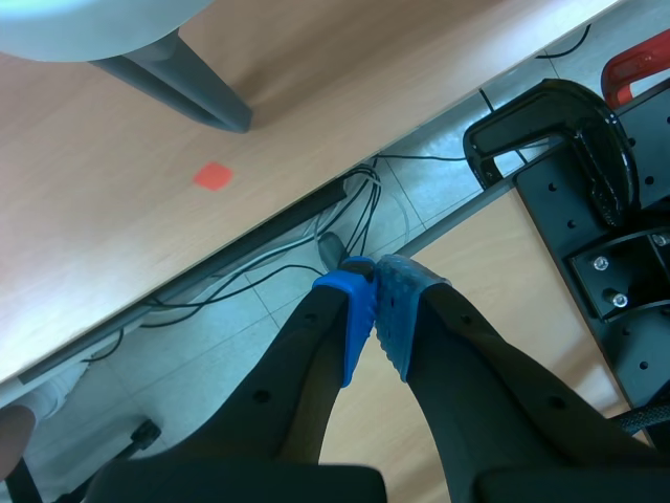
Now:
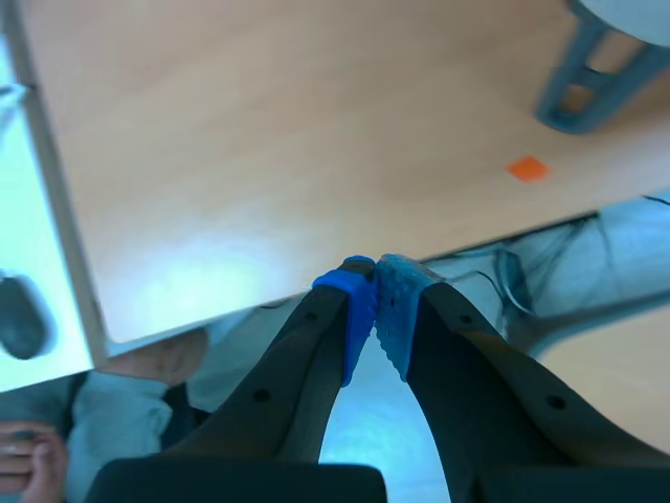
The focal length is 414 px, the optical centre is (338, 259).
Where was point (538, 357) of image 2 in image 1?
hidden
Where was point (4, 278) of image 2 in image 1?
out of view
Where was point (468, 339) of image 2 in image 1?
on the gripper
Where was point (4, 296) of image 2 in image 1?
out of view
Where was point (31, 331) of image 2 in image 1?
out of view
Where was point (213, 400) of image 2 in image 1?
[72, 477]
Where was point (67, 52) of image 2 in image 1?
out of view
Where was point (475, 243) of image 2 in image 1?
[187, 265]
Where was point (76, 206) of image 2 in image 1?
out of view
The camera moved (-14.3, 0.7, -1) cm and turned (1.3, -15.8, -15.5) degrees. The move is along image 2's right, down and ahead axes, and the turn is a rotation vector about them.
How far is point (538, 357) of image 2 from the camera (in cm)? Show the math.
In image 1: hidden, so can't triangulate
Depth ≈ 32.9 cm
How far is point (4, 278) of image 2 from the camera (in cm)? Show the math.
In image 1: out of view, so can't triangulate
Depth ≈ 51.9 cm
